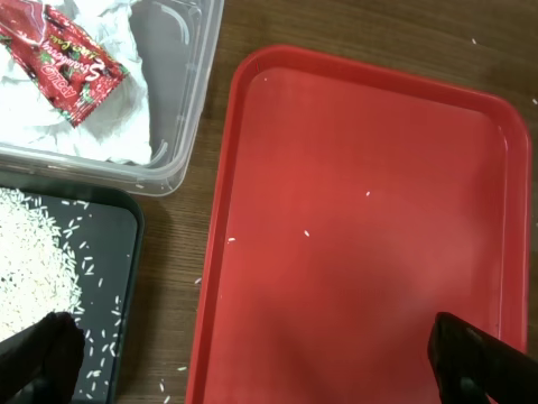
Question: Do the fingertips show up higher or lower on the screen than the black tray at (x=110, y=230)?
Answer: In the frame, the fingertips appear lower than the black tray at (x=110, y=230).

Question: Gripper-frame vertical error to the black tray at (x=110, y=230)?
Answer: Move 73 millimeters down.

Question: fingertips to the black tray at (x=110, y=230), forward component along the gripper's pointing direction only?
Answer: 176 millimeters.

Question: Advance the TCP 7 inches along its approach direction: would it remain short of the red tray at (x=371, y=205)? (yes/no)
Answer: Yes.

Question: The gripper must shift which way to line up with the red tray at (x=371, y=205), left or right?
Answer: Right, no doubt.

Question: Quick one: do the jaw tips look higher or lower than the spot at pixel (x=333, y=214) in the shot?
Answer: In the shot, the jaw tips appear lower than the spot at pixel (x=333, y=214).

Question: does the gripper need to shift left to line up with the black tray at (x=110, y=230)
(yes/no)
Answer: Yes.

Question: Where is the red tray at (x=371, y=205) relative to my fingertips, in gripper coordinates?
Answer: Go 104 millimeters right, 75 millimeters down and 225 millimeters forward.

